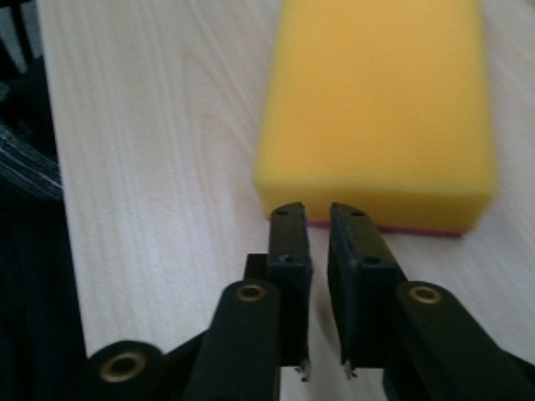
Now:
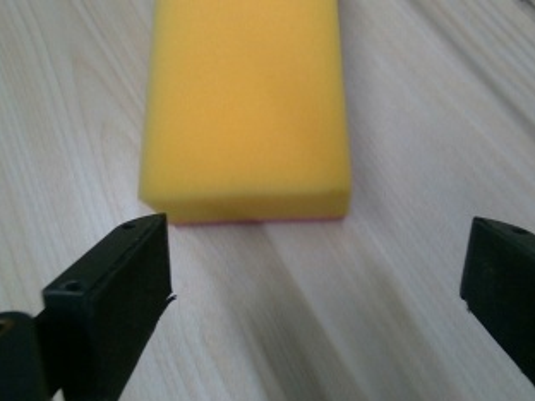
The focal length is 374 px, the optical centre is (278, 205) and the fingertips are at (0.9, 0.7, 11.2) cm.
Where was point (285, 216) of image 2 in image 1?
[402, 224]
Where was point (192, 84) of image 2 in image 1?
[316, 73]
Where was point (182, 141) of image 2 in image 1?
[302, 128]
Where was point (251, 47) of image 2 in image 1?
[382, 41]
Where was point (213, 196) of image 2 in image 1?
[332, 187]
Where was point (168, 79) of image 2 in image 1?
[291, 67]
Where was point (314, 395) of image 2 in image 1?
out of view
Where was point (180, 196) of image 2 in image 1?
[296, 182]
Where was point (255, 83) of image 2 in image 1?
[385, 76]
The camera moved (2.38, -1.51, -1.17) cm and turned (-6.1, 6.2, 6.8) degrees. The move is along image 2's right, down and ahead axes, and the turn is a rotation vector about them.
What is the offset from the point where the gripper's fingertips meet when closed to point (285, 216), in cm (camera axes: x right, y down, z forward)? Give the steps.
Match in image 1: (402, 224)
Lens distortion: small
Without the rotation = (402, 224) rotated by (6.1, -6.2, -6.8) degrees = (358, 172)
Disparity in x = 358 - 285 = 73 px
Pixels from centre = 358 - 278 = 80 px
Depth = (focal length × move right - pixels from centre × move ahead) / disparity = (374 × 2.38 - 80 × (-1.17)) / 73 = (890.12 - (-93.6)) / 73 = 983.72 / 73 = 13.5 cm
Right of the camera = (x - centre x) × depth / focal length = (285 - 278) × 13.5 / 374 = 0.3 cm
Down from the camera = (y - centre y) × depth / focal length = (216 - 205) × 13.5 / 374 = 0.4 cm
From the fingertips = (right, down, depth) - fingertips = (0.3, 0.4, 13.5) - (0.9, 0.7, 11.2) = (-0.6, -0.3, 2.3) cm
Would the fingertips close on that exact spot? no
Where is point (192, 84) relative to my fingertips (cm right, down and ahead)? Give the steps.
Match in image 1: (316, 73)
Lens distortion: small
Without the rotation = (316, 73) rotated by (6.1, -6.2, -6.8) degrees = (257, 25)
Disparity in x = 257 - 192 = 65 px
Pixels from centre = 257 - 278 = -21 px
Depth = (focal length × move right - pixels from centre × move ahead) / disparity = (374 × 2.38 - (-21) × (-1.17)) / 65 = (890.12 - 24.57) / 65 = 865.55 / 65 = 13.3 cm
Right of the camera = (x - centre x) × depth / focal length = (192 - 278) × 13.3 / 374 = -3.1 cm
Down from the camera = (y - centre y) × depth / focal length = (84 - 205) × 13.3 / 374 = -4.3 cm
From the fingertips = (right, down, depth) - fingertips = (-3.1, -4.3, 13.3) - (0.9, 0.7, 11.2) = (-4.0, -5.0, 2.1) cm
Would the fingertips close on that exact spot? no
